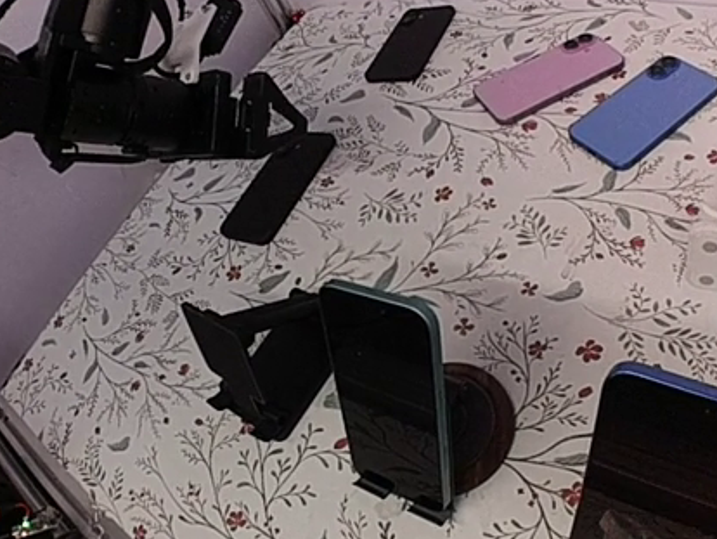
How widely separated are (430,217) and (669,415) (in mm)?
319

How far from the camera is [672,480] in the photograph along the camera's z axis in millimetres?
207

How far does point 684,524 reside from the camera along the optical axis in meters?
0.211

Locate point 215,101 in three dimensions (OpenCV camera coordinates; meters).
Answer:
(-0.106, -0.126, 0.421)

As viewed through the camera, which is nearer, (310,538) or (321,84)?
(310,538)

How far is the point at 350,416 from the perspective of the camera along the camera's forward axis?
1.119ft

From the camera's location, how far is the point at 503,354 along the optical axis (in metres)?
0.392

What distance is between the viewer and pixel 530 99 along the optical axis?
52.2cm

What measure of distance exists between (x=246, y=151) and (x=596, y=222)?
27.0cm

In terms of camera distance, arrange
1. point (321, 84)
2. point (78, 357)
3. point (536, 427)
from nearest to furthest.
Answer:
point (536, 427)
point (78, 357)
point (321, 84)

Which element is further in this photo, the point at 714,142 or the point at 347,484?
the point at 714,142

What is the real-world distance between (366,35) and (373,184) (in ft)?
0.944

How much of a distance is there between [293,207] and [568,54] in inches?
12.42

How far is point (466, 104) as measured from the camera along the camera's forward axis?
1.847 ft

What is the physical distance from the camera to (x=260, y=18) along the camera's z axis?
87.0 cm

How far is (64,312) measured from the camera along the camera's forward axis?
0.634 meters

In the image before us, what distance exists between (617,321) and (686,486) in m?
0.180

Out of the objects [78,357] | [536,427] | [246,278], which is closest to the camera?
[536,427]

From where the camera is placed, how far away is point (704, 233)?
0.313m

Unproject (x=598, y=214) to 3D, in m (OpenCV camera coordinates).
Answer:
(0.183, -0.042, 0.425)

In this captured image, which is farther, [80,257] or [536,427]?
[80,257]

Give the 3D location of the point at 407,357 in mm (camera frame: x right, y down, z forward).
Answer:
(24, 43, 285)

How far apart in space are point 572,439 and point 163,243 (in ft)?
1.548
